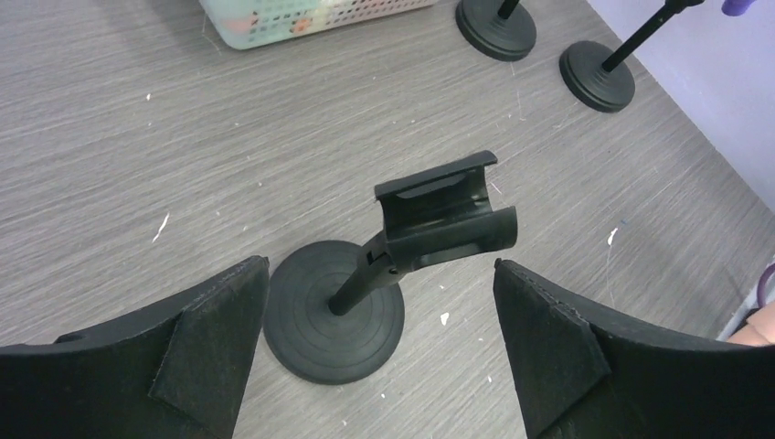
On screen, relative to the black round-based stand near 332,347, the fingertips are higher.
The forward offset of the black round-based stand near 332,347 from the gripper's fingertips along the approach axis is 1.3 in.
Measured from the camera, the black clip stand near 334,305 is 11.4 in away.
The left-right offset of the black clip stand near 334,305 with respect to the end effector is 1.4 in to the left.
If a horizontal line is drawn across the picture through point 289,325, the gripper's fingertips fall above it.
